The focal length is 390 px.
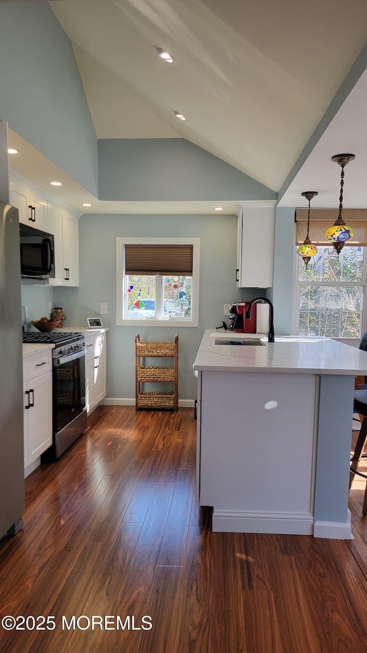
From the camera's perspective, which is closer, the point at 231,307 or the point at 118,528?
the point at 118,528

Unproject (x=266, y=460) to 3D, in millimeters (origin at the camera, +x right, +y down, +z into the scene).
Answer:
(451, 722, 2107)

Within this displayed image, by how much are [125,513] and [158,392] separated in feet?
7.24

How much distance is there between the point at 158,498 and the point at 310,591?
1.04 m

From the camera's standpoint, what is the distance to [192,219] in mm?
4379

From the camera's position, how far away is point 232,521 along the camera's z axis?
212cm

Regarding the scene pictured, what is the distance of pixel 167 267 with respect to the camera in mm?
4453

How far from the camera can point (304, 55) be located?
5.52 ft

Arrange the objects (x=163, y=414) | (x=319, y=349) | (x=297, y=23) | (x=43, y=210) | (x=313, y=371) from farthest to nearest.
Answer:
(x=163, y=414) → (x=43, y=210) → (x=319, y=349) → (x=313, y=371) → (x=297, y=23)

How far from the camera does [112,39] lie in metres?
2.45

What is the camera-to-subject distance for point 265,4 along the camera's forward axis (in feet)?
4.99

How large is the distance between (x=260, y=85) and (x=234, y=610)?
8.10ft

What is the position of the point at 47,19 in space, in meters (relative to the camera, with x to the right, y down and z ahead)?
(-0.89, -2.00, 2.55)

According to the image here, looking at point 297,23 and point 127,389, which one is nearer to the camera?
point 297,23

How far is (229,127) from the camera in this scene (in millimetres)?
2807

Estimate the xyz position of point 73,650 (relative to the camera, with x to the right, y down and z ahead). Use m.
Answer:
(-0.39, 1.16, 1.39)

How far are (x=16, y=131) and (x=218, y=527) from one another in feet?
8.09

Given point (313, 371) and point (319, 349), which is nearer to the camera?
point (313, 371)

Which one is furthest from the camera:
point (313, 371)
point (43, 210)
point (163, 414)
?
point (163, 414)

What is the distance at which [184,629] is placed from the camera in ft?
4.86

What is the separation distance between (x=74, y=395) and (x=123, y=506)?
1.23 metres

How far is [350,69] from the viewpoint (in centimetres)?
162

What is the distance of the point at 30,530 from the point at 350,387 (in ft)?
6.11
